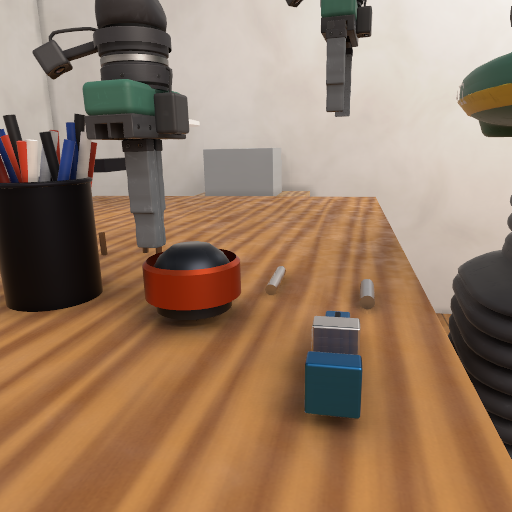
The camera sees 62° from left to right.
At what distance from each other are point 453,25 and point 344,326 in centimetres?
232.3

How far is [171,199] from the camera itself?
1485 millimetres

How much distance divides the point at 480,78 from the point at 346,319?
1.223 ft

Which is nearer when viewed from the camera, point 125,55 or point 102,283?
point 125,55

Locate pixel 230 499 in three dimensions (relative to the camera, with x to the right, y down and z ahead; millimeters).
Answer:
(-13, 123, 214)

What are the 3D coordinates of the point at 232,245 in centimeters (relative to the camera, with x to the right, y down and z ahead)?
(-4.2, -1.9, 77.0)

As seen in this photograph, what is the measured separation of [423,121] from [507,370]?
1967 mm

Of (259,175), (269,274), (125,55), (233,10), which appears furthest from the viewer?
(233,10)

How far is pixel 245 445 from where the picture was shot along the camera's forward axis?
253mm

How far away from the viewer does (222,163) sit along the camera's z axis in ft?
6.91

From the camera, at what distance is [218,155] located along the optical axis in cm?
210.0

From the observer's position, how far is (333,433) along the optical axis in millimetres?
262

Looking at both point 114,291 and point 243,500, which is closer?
point 243,500

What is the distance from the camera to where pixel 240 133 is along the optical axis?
242.7 centimetres

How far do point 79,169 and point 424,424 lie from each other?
0.43m

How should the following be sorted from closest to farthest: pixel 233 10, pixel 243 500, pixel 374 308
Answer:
1. pixel 243 500
2. pixel 374 308
3. pixel 233 10

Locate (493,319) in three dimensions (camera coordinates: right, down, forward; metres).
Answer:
(0.294, 0.079, 0.527)

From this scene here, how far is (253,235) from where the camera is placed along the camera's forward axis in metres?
0.85

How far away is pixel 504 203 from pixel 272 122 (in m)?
1.31

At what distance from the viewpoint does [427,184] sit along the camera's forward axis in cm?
228.9

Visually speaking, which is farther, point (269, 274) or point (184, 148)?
point (184, 148)

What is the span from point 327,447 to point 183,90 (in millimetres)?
2469

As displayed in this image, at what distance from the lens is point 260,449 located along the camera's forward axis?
0.818 feet
